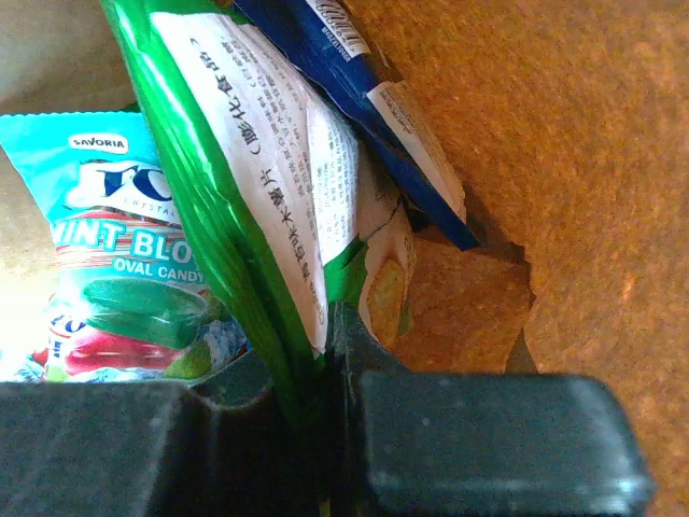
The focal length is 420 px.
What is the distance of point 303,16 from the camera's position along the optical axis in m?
0.131

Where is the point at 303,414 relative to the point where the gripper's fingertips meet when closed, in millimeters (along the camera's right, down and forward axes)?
(-1, 17, -55)

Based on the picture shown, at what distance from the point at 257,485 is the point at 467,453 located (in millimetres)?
41

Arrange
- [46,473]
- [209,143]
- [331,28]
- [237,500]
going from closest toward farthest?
[46,473] → [237,500] → [209,143] → [331,28]

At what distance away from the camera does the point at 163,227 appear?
15.2 centimetres

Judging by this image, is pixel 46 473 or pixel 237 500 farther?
pixel 237 500

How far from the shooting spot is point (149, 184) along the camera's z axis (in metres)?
0.150

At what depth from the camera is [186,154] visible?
78mm

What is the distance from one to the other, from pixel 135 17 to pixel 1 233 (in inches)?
7.69

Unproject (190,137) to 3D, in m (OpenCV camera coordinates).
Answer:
(-0.029, -0.023, 0.077)

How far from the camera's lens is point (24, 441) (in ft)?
0.099

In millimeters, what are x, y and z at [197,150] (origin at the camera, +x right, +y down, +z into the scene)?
(-27, -21, 78)

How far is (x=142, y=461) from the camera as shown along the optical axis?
0.030 meters

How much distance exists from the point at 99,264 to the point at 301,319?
3.76 inches

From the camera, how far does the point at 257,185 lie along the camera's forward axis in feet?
0.286

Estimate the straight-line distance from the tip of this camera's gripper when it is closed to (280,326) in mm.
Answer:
60

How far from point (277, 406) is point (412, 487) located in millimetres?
43

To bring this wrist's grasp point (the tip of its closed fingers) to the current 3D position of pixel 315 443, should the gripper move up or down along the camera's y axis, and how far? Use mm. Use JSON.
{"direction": "down", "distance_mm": 26}

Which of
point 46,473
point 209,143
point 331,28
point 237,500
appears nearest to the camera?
point 46,473

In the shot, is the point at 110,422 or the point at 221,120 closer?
the point at 110,422

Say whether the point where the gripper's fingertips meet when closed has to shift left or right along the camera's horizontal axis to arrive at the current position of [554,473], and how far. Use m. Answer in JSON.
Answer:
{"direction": "right", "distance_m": 0.023}

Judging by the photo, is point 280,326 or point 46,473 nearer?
point 46,473

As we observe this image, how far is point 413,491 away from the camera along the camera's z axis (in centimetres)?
3.1

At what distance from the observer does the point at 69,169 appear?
0.489ft

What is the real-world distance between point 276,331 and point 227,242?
2.2cm

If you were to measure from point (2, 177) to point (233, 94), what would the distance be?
0.656 ft

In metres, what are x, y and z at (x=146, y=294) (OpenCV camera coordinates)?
(-0.070, 0.011, 0.149)
